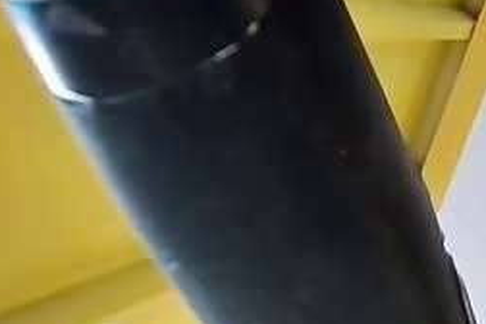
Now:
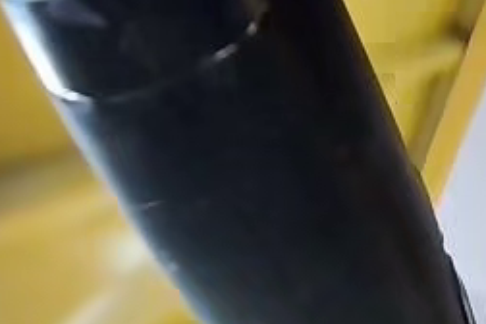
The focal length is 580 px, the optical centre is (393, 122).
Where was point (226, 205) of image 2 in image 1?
on the gripper
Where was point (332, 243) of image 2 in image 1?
on the gripper
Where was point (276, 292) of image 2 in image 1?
on the gripper
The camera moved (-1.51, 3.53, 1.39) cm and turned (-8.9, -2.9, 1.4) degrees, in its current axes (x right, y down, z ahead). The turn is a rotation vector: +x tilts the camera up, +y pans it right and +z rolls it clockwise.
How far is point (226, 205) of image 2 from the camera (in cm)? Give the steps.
Match in image 1: it moves with the camera, so can't triangulate
Estimated depth ≈ 6.1 cm
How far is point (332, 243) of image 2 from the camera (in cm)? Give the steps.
Match in image 1: it moves with the camera, so can't triangulate
Estimated depth ≈ 6.6 cm
